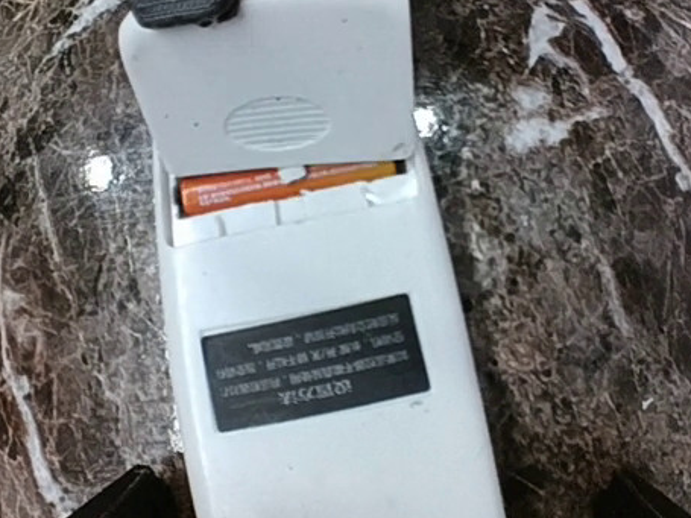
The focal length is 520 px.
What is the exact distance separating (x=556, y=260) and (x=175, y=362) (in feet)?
0.259

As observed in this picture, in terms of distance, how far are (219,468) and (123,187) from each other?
0.068 m

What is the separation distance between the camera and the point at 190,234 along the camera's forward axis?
0.310 ft

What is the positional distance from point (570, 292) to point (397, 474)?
0.053m

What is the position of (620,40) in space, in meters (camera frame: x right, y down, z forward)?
(0.071, -0.057, 0.113)

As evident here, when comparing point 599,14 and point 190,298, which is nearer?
point 190,298

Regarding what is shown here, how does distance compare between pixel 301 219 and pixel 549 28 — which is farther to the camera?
pixel 549 28

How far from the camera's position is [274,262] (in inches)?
3.58

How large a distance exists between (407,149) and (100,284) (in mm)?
74

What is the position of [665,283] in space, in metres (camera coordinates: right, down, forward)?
(0.072, 0.006, 0.102)

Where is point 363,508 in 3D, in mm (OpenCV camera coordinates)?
(3, 42, 81)

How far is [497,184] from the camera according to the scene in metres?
0.109

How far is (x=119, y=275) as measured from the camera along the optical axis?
111 mm

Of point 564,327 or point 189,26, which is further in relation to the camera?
point 564,327

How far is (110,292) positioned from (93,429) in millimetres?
31

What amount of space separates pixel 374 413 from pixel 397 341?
0.013 m

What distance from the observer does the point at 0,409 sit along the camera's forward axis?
0.350 feet

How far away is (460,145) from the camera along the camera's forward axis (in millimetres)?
111

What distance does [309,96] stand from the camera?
0.277 ft

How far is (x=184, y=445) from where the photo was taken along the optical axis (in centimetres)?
8.6

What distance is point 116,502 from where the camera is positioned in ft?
0.261
